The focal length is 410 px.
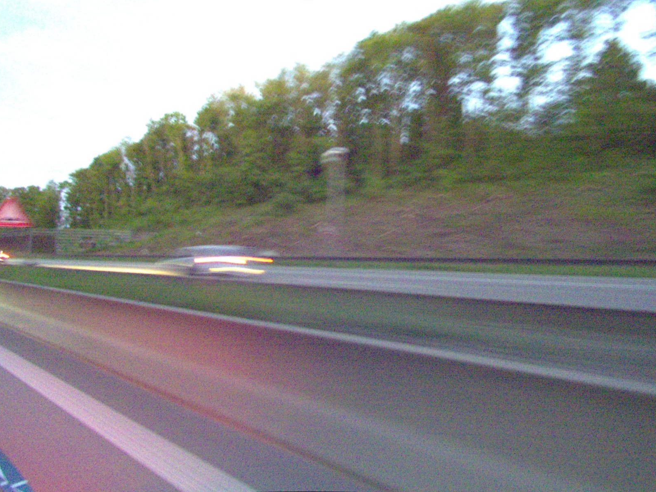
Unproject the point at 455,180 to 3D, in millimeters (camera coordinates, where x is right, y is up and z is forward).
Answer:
(15012, 7581, 49025)

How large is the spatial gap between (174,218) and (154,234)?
598 centimetres

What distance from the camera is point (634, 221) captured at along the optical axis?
29963 millimetres

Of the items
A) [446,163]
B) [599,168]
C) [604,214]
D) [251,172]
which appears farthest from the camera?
[251,172]

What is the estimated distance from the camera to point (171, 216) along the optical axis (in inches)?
2912

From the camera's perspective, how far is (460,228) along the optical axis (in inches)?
1450

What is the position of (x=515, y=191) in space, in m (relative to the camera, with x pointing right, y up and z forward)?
(18.79, 5.37, 42.08)

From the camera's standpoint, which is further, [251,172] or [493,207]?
[251,172]

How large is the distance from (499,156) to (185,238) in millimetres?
44310

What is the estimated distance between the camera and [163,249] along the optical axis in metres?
59.8

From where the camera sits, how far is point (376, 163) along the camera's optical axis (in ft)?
189

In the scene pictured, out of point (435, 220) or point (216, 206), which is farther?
point (216, 206)

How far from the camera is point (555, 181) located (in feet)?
137

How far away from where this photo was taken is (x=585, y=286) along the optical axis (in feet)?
43.7

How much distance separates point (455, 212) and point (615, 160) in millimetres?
16096

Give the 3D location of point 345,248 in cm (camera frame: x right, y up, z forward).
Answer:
(162, -27, 4043)

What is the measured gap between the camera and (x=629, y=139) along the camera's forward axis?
1704 inches

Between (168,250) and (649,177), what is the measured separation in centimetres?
5590

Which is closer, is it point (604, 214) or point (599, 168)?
point (604, 214)

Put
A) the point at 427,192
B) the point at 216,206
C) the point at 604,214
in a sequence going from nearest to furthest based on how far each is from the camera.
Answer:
1. the point at 604,214
2. the point at 427,192
3. the point at 216,206

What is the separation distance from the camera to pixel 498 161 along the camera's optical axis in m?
45.8

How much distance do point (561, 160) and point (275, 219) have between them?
35.3 metres

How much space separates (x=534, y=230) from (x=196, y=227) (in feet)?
164
